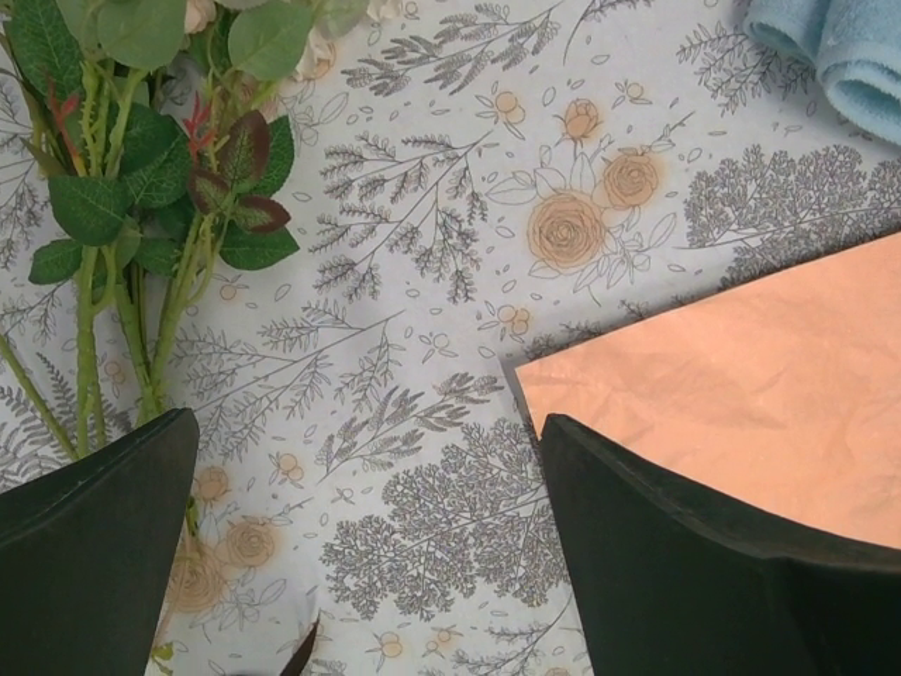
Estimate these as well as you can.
Q: If you push the paper at 789,387 toward the centre of the photo, on which side of it are you, right or left?
A: right
Q: Would pushing the broad leaf at 89,200 toward the gripper mean moving it rightward in the camera's view?
A: yes
Q: If the camera rolled a half turn around its lens axis, which side of the image would the paper at 789,387 be on, left or right?
A: left
Q: Relative to the gripper in the camera image, which side does the broad leaf at 89,200 occupy, left or right?
A: left
